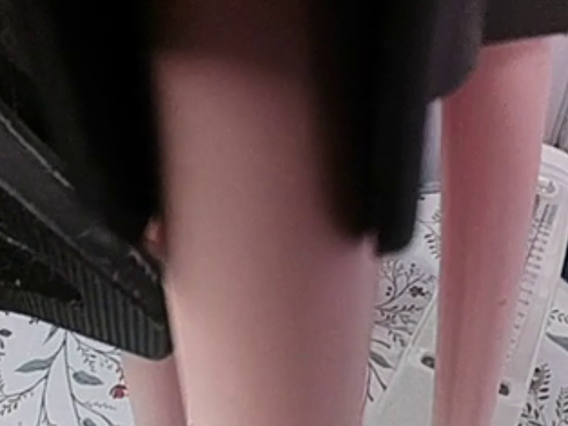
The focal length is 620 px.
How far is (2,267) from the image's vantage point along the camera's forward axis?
10.4cm

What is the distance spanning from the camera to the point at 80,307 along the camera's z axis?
3.75 inches

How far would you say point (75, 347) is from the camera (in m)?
0.426

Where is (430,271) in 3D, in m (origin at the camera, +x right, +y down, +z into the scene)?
(0.127, 0.049, 0.523)

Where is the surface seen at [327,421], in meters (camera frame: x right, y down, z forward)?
(0.004, 0.018, 0.052)

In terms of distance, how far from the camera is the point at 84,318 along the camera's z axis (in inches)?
3.80

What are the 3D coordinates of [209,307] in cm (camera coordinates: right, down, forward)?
(-0.6, 0.7, 4.8)

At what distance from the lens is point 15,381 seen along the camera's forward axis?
394mm

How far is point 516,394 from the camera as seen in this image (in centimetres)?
33.5

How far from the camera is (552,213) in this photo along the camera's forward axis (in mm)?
290

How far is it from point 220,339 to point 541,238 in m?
0.285

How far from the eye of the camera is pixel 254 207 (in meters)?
0.042

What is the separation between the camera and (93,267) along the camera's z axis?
0.086m
